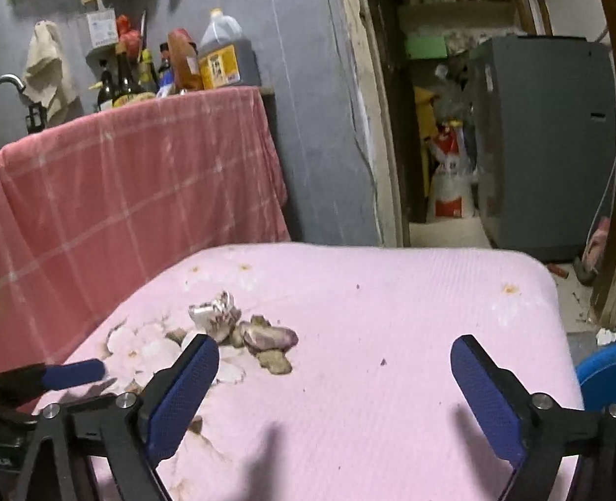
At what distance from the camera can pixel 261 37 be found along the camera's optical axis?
606 mm

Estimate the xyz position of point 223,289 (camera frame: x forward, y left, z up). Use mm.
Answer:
(317, 92, -42)

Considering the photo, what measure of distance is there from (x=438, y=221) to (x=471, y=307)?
1.413m

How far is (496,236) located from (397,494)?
1.177 m

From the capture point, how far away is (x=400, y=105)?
1257 millimetres

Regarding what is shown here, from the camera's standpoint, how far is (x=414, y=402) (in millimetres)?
147

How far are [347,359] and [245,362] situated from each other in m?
0.076

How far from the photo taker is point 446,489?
0.309ft

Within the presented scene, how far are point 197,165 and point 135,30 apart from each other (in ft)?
2.453

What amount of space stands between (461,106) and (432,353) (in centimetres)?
155.3

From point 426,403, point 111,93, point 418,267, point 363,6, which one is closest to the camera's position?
point 426,403

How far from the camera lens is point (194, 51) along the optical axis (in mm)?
627

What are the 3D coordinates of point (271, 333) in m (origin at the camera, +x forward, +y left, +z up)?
(0.218, 0.027, -0.062)

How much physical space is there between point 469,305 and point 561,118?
0.962 meters

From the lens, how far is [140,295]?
1.107ft

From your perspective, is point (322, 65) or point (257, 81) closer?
point (322, 65)

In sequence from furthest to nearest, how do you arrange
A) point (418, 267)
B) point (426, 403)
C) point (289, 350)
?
point (418, 267) → point (289, 350) → point (426, 403)

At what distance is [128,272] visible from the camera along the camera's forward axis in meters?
0.374

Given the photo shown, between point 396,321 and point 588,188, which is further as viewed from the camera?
point 588,188

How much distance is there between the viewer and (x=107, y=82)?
2.056 feet

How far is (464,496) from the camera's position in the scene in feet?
0.286

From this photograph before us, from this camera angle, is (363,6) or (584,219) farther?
(584,219)

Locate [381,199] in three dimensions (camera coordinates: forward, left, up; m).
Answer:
(0.708, -0.176, 0.124)
